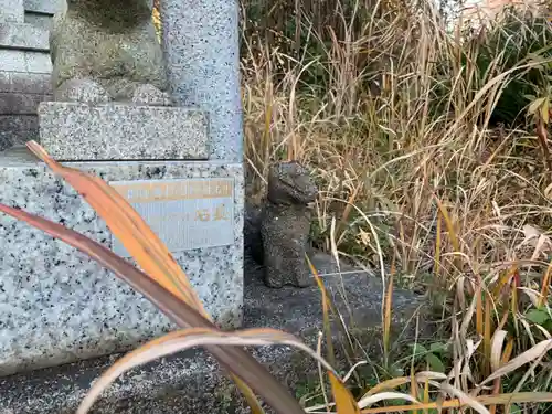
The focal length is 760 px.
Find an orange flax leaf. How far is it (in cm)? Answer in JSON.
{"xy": [127, 227], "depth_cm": 76.6}
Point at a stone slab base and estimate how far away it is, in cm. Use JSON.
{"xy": [123, 133], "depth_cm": 120.3}
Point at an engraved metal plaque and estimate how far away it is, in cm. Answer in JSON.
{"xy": [182, 211], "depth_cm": 122.5}
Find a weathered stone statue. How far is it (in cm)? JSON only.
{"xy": [287, 225], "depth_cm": 142.4}
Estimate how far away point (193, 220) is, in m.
1.237
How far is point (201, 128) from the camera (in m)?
1.277
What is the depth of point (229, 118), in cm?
163.4
